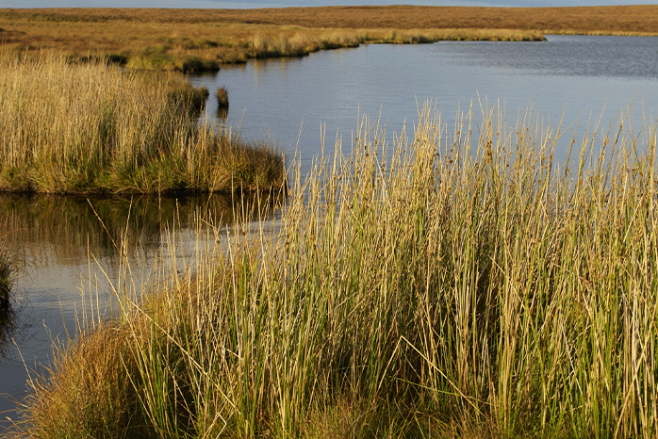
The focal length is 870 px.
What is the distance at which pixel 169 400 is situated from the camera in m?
4.18

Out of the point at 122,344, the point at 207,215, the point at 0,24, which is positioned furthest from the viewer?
the point at 0,24

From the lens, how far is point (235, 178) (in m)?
11.5

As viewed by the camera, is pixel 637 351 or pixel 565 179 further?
pixel 565 179

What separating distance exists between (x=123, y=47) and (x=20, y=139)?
24812mm

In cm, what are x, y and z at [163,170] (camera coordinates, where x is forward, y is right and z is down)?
(1158, -217, -65)

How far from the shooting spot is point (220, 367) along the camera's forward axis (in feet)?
13.3

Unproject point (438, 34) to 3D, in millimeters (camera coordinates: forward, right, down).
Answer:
(75588, 9534, -16029)

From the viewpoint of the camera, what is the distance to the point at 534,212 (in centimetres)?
437

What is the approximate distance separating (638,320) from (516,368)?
0.71 meters

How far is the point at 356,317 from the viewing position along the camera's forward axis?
4.07 m

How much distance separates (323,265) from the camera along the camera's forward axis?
13.8 feet

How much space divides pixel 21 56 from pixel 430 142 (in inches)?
834

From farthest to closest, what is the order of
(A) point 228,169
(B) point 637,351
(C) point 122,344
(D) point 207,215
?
(A) point 228,169
(D) point 207,215
(C) point 122,344
(B) point 637,351

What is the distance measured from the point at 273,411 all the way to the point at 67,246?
544 cm

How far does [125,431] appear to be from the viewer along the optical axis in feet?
12.8

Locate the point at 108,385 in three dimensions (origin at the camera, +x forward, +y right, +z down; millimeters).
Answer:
(4000, -1000, 759)

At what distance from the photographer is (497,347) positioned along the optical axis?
13.1ft

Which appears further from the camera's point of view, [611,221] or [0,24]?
[0,24]

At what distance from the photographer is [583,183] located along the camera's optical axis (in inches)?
167

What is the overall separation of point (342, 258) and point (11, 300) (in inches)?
140

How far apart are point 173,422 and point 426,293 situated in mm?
1319
